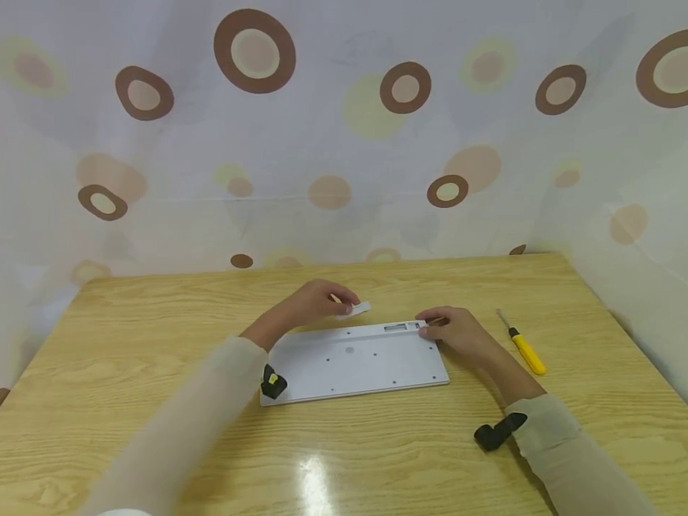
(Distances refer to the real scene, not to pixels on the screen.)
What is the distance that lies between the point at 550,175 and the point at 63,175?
808mm

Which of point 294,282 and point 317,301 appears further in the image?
point 294,282

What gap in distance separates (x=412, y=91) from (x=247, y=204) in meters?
0.33

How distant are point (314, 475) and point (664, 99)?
0.72 m

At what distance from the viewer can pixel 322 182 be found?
0.61m

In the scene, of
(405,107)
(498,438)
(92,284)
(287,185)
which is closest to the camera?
(498,438)

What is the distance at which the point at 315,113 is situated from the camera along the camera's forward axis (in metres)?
0.52

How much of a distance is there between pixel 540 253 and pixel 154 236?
30.67 inches

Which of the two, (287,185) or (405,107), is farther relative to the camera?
(287,185)

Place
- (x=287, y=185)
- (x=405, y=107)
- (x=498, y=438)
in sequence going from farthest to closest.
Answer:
(x=287, y=185) → (x=405, y=107) → (x=498, y=438)

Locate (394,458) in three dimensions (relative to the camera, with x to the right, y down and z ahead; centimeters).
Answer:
(6.5, 28.4, 45.1)

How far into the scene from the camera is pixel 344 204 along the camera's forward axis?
641 mm

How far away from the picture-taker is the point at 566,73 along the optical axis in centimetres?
50.5

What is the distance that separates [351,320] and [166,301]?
36.1 centimetres

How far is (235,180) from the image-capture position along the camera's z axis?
59.3cm

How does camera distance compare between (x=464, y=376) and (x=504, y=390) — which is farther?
(x=464, y=376)

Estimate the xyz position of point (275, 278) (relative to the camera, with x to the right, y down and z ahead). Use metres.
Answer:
(-0.139, 0.045, 0.727)

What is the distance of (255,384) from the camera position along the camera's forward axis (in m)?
0.43

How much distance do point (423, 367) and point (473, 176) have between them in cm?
37.0

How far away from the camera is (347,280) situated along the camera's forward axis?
0.71m

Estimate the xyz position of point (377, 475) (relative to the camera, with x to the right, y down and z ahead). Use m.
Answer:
(0.042, 0.297, 0.435)

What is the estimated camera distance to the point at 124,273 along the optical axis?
71.5 cm

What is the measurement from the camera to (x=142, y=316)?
661 mm
